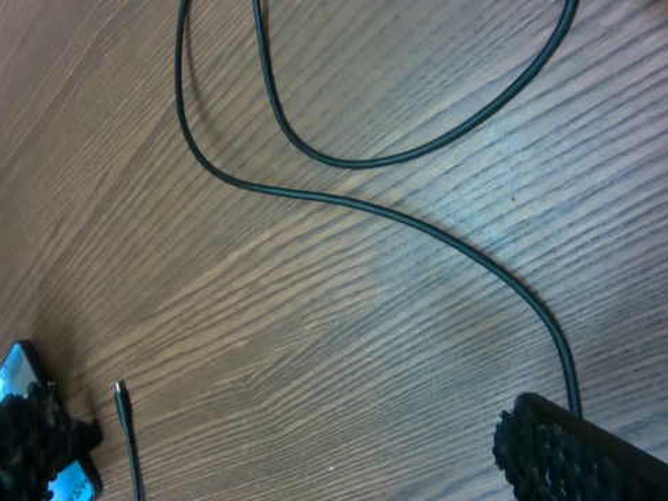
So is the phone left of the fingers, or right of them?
left

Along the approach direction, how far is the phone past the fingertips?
17.6 centimeters

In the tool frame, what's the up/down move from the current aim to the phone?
down: 24.8 centimeters

